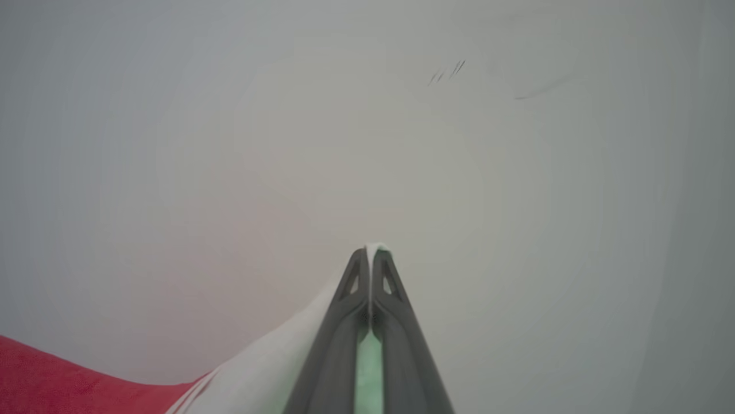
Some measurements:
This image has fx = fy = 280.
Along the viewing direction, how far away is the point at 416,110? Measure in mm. Its depth is about 324 mm.
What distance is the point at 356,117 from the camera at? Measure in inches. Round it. Estimated at 13 in.
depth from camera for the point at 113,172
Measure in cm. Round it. Approximately 37 cm.
